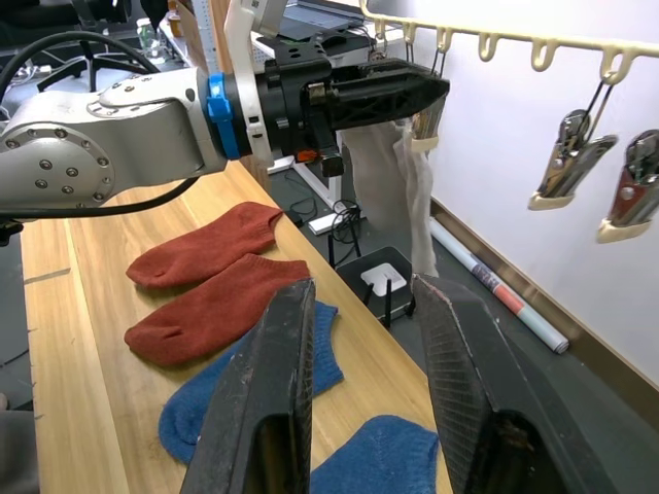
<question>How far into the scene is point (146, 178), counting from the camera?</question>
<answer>9.8 inches.</answer>
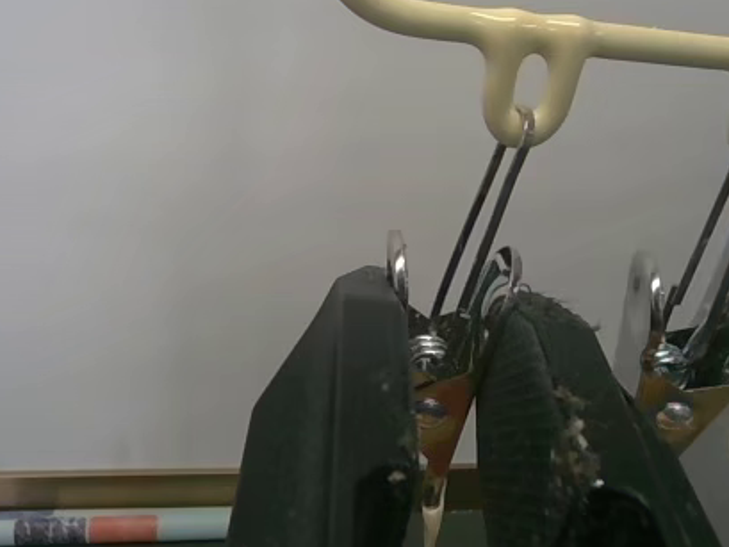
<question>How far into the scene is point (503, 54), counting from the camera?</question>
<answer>3.9 inches.</answer>
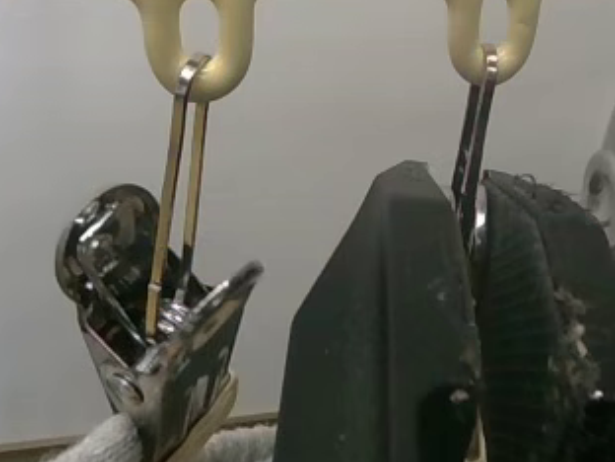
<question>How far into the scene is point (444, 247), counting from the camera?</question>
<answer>2.9 inches.</answer>
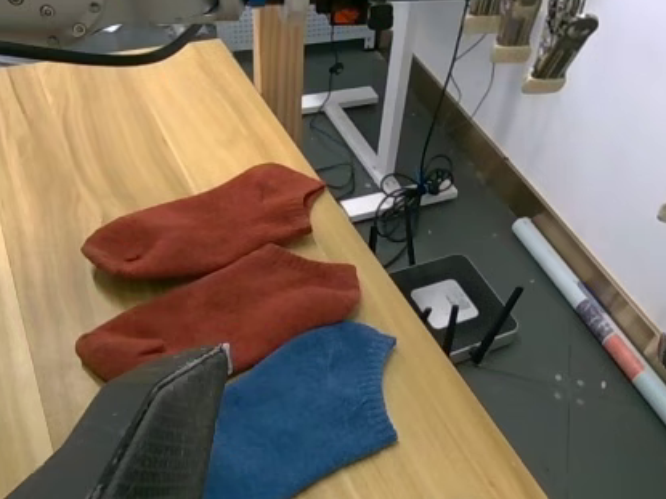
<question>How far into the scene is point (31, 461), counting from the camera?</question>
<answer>14.2 inches.</answer>
